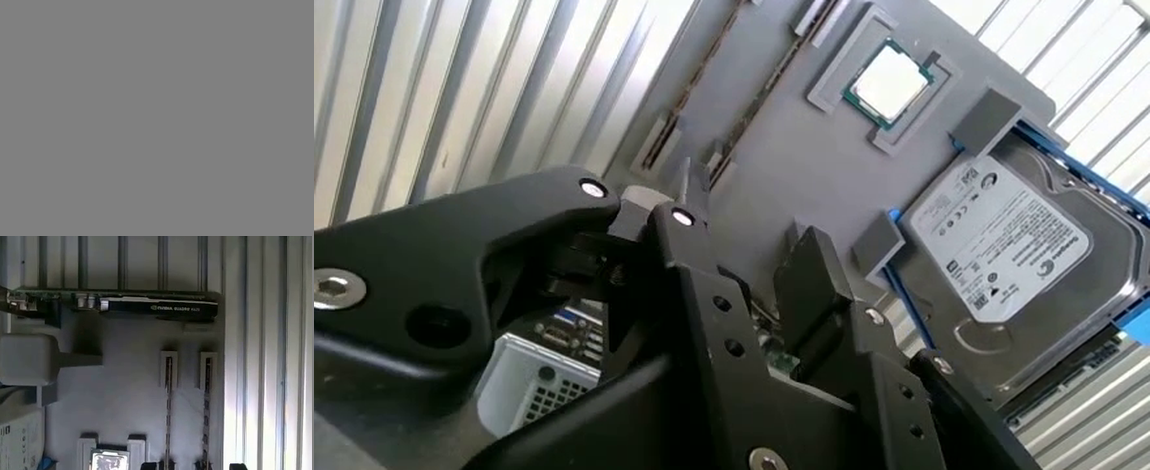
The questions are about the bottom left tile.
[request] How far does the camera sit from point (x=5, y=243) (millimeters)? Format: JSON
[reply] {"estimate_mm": 330}
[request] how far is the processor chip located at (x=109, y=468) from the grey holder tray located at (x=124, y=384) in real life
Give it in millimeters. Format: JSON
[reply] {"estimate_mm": 81}
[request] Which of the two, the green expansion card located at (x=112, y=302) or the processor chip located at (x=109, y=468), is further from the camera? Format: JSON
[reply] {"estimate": "processor chip"}
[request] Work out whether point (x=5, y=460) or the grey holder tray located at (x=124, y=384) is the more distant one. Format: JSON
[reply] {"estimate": "grey holder tray located at (x=124, y=384)"}
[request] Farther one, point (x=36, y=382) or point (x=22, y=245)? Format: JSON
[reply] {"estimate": "point (x=22, y=245)"}
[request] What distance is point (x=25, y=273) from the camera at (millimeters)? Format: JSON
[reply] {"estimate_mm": 329}
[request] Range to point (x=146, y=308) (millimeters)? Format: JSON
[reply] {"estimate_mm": 244}
